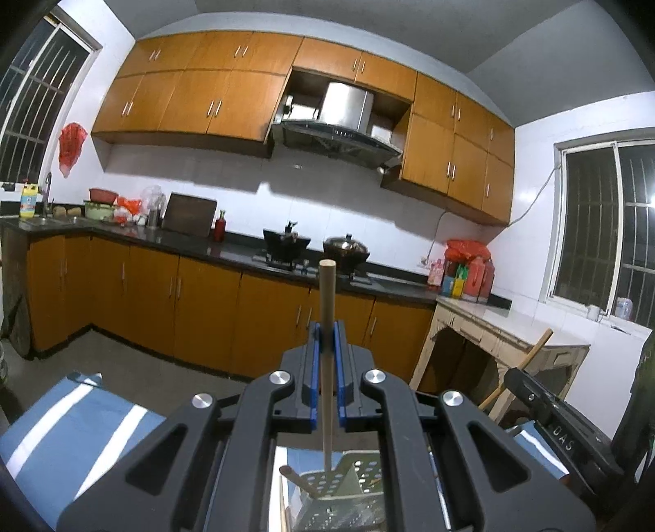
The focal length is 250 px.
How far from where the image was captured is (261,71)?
1.291 metres

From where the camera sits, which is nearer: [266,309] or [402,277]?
[266,309]

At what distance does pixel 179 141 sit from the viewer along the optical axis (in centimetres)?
148.2

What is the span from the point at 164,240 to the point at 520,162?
9.265ft

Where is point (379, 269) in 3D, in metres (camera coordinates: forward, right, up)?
(1.970, 0.416, -0.019)

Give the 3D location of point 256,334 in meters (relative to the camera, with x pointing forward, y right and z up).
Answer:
(1.352, -0.403, -0.385)

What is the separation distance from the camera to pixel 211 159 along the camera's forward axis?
1.685 metres

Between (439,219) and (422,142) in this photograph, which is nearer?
(422,142)

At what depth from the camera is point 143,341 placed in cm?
126.1

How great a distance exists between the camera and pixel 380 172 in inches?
74.09

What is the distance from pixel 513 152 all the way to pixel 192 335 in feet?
9.526

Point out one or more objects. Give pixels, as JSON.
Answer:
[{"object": "perforated grey utensil holder", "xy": [348, 491]}, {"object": "long wooden utensil handle", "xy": [326, 311]}]

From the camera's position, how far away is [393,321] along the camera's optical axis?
145.1 cm

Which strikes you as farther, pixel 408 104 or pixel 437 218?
pixel 437 218

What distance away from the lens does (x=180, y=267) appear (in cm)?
123.1

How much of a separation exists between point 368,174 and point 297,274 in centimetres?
105.8

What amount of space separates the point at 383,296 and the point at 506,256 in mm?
1244

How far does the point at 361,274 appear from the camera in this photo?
181.3 centimetres
